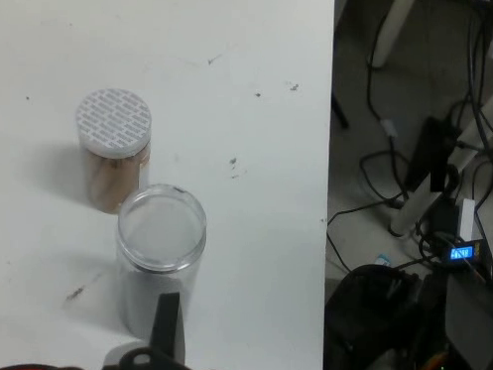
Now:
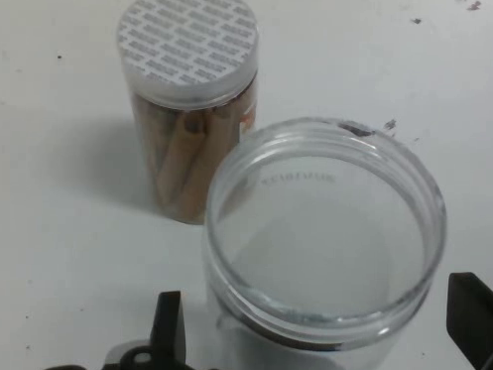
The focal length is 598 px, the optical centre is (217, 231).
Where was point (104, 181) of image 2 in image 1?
[56, 183]
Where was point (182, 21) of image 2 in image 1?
[111, 110]
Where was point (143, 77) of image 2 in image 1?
[89, 141]
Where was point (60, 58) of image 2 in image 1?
[28, 98]
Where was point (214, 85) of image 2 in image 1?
[126, 148]
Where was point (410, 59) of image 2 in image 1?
[250, 120]
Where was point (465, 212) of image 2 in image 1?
[267, 217]
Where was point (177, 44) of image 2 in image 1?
[108, 124]
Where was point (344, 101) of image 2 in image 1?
[208, 144]
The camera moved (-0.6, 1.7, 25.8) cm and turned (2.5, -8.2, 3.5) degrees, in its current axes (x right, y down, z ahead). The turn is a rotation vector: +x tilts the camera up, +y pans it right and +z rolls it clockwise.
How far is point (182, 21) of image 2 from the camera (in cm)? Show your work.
Same point in image 1: (111, 110)
Lens distortion: small
Without the rotation = (111, 110) rotated by (-2.5, 8.2, -3.5) degrees = (192, 143)
Shift in y = 143 - 21 = 122 px
Pixels from centre = 143 - 231 = -88 px
Depth = (focal length * move down - pixels from centre * move ahead) / shift = (598 * 1.7 - (-88) * 25.8) / 122 = (1016.6 - (-2270.4)) / 122 = 3287 / 122 = 26.9 cm
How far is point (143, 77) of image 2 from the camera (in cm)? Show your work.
Same point in image 1: (89, 141)
Lens distortion: small
Without the rotation = (89, 141) rotated by (-2.5, 8.2, -3.5) degrees = (173, 174)
Shift in y = 174 - 77 = 97 px
Pixels from centre = 174 - 231 = -57 px
Depth = (focal length * move down - pixels from centre * move ahead) / shift = (598 * 1.7 - (-57) * 25.8) / 97 = (1016.6 - (-1470.6)) / 97 = 2487.2 / 97 = 25.6 cm
